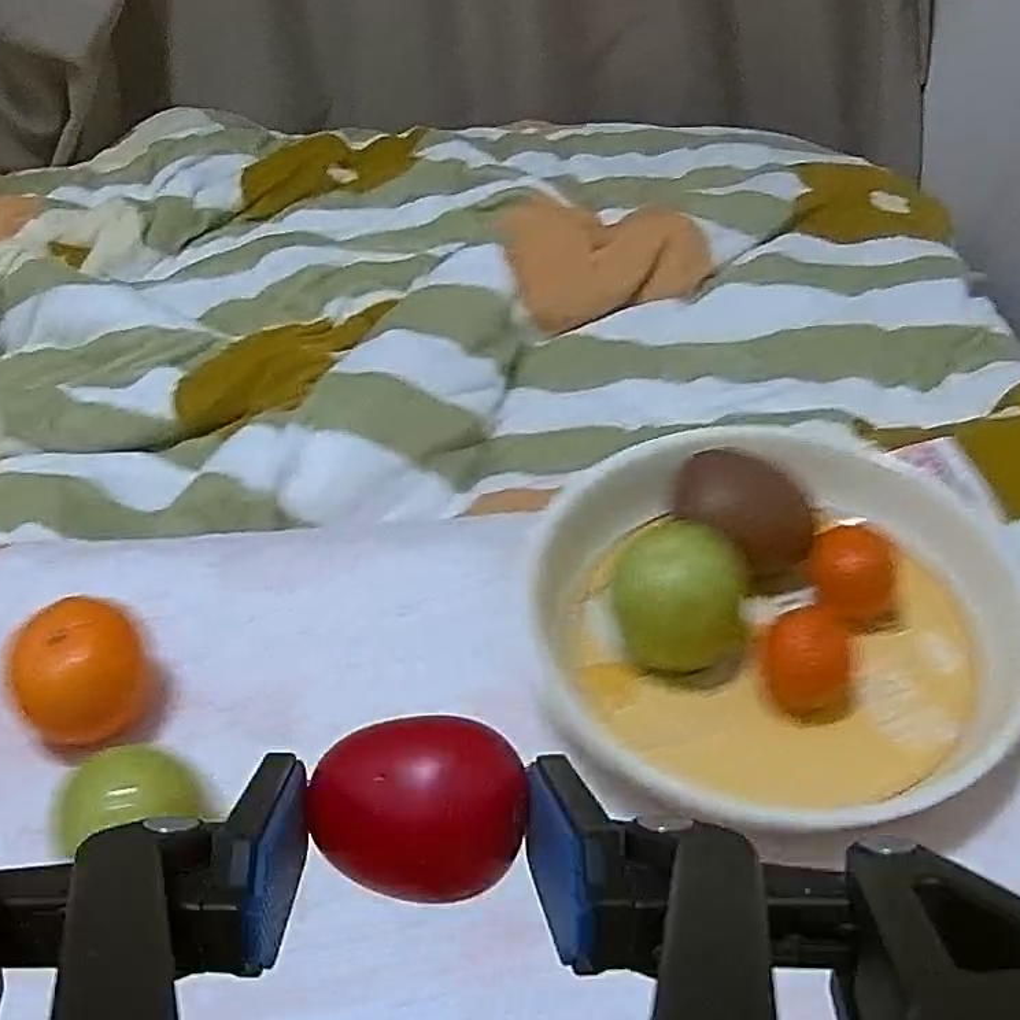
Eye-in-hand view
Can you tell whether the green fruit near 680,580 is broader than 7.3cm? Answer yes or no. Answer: no
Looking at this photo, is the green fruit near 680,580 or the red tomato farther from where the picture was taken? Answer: the green fruit
